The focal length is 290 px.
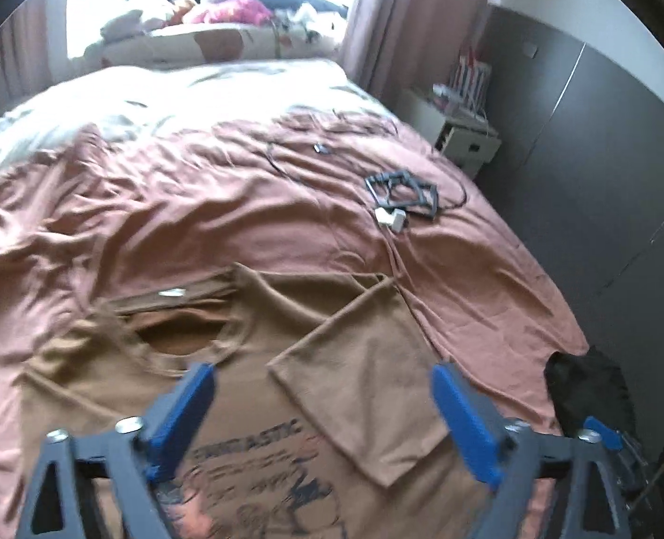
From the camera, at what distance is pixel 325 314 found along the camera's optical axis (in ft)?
1.113

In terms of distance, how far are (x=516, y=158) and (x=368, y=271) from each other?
4.113ft

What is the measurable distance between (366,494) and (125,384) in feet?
0.895

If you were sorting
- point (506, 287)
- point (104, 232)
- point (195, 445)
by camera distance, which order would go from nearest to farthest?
point (195, 445), point (104, 232), point (506, 287)

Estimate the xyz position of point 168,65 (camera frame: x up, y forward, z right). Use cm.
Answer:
(82.5, 80.1, -63.3)

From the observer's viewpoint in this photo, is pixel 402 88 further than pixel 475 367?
Yes

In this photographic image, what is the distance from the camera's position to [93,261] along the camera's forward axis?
10.93 inches

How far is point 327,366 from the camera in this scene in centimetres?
30.2

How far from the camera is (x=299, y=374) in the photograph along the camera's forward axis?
290 mm

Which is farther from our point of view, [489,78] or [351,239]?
[489,78]

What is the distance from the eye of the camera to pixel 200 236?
33.9cm

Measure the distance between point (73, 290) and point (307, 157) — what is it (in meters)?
0.435

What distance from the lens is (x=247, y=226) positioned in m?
0.363

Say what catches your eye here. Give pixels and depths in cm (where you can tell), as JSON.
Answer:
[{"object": "bed", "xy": [483, 257], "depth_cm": 42.3}, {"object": "cable", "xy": [464, 194]}, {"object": "tan T-shirt", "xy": [243, 380], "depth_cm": 27.4}, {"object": "small white plug", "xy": [391, 218], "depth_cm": 41.9}]

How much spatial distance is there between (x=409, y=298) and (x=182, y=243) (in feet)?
0.995

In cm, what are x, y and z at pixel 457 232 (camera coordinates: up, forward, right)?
(6.1, 43.0, 19.9)

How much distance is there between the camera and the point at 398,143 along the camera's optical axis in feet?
2.011

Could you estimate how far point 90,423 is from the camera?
191mm
